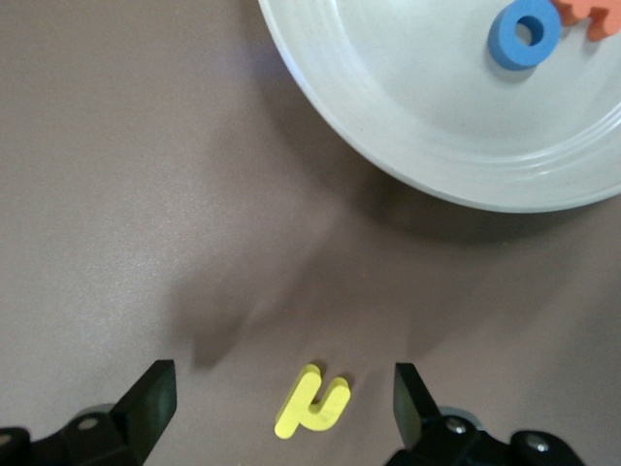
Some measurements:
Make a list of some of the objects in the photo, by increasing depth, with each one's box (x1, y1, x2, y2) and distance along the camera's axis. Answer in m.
blue foam ring: [488, 0, 561, 70]; 0.141 m
white plate: [259, 0, 621, 212]; 0.148 m
yellow foam letter: [275, 364, 350, 439]; 0.164 m

